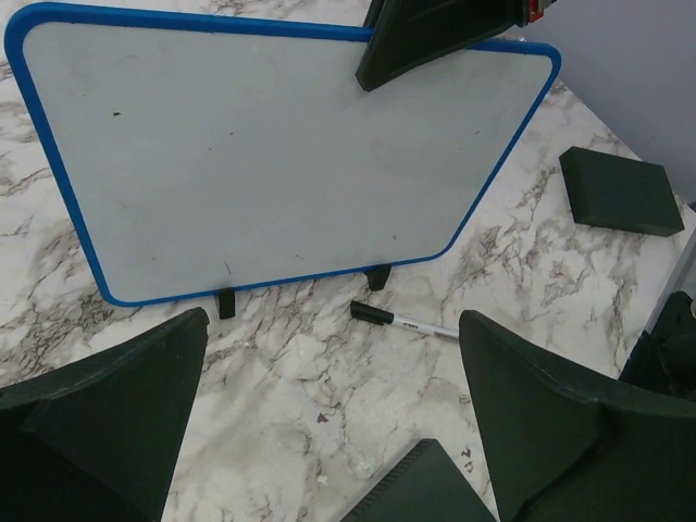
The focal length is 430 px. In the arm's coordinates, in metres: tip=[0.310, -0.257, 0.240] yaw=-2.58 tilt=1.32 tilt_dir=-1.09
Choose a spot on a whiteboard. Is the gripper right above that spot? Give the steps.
Whiteboard: at (223, 157)
Going straight down, the gripper lands at: (262, 401)
Gap right in the picture ≈ -0.049 m
Gap up in the picture ≈ 0.112 m
Picture right, in the arm's axes = (cos(yaw), sin(yaw)) = (cos(-2.58), sin(-2.58)) = (-0.846, -0.533)
Picture up, in the arm's axes = (-sin(yaw), cos(yaw)) = (0.533, -0.846)
Move = gap right × picture right + gap up × picture up = -0.049 × (-0.846, -0.533) + 0.112 × (0.533, -0.846) = (0.101, -0.069) m
Goal = tip + move = (0.310, -0.257) + (0.101, -0.069) = (0.411, -0.326) m
Distance to move = √(0.101² + (-0.069)²) = 0.122 m
Lined up (within 0.02 m)? 0.122 ≥ 0.02, so no
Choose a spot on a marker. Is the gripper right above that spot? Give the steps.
Marker: at (363, 312)
Going straight down, the gripper lands at: (262, 401)
Gap right in the picture ≈ 0.083 m
Gap up in the picture ≈ 0.079 m
Picture right, in the arm's axes = (cos(yaw), sin(yaw)) = (cos(-2.58), sin(-2.58)) = (-0.846, -0.533)
Picture up, in the arm's axes = (-sin(yaw), cos(yaw)) = (0.533, -0.846)
Move = gap right × picture right + gap up × picture up = 0.083 × (-0.846, -0.533) + 0.079 × (0.533, -0.846) = (-0.028, -0.111) m
Goal = tip + move = (0.310, -0.257) + (-0.028, -0.111) = (0.282, -0.368) m
Distance to move = √((-0.028)² + (-0.111)²) = 0.114 m
Lined up (within 0.02 m)? 0.114 ≥ 0.02, so no
